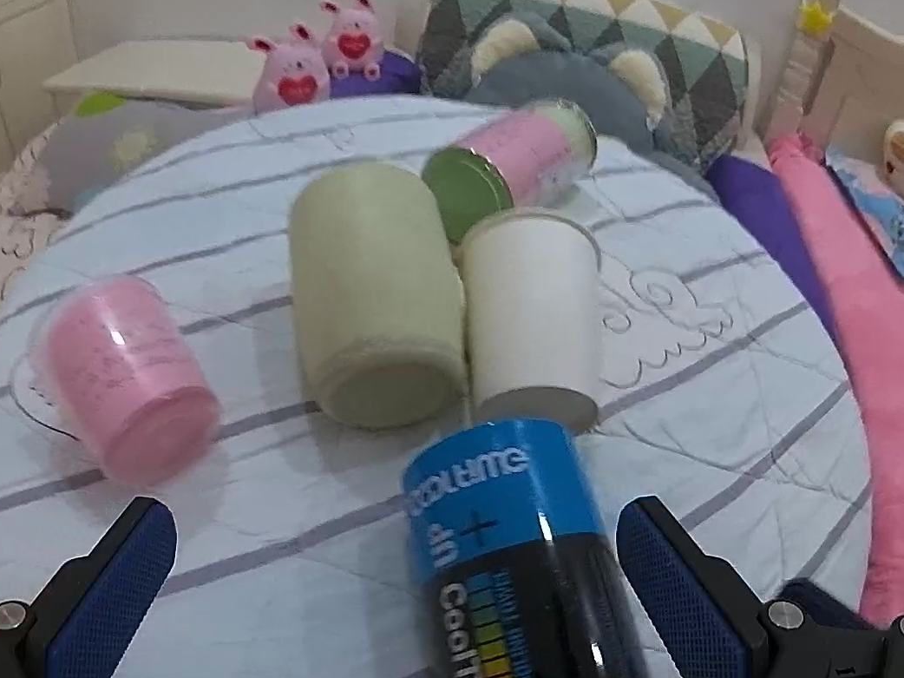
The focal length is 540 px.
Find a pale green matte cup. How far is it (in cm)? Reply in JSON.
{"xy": [377, 287], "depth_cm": 20.3}
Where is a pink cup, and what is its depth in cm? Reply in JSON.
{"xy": [112, 353], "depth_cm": 18.0}
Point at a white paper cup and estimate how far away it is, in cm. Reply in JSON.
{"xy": [532, 263], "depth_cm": 21.9}
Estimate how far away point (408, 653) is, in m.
0.17
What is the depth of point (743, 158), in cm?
80.3
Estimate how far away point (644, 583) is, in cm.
9.2
